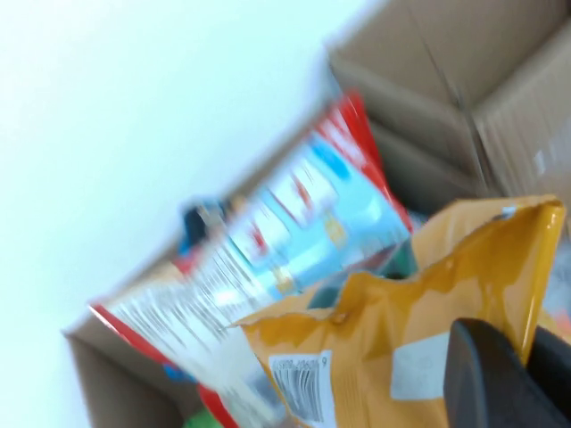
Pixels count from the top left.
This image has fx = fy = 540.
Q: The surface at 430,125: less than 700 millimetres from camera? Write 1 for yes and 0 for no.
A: 1
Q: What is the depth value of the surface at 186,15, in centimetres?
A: Looking through the camera, the surface at 186,15 is about 42.0 centimetres away.
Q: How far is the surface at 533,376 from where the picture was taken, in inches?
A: In this image, the depth of the surface at 533,376 is roughly 3.6 inches.
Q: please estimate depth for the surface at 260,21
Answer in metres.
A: From the lens, the surface at 260,21 is about 0.449 metres away.
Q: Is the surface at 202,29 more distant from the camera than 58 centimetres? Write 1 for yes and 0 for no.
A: 0
